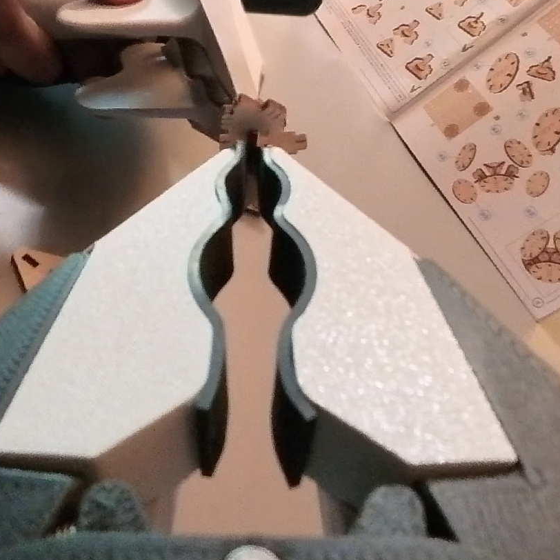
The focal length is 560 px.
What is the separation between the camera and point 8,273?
19.4cm

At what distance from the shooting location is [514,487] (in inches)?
2.63

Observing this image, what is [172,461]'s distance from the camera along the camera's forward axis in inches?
2.88

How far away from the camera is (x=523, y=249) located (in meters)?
0.384

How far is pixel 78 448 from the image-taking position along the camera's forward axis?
67 mm

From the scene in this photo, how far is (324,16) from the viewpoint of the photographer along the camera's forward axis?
477 millimetres

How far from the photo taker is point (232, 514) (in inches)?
7.70

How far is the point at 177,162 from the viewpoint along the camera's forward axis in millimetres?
273

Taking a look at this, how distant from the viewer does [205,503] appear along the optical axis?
0.192 meters
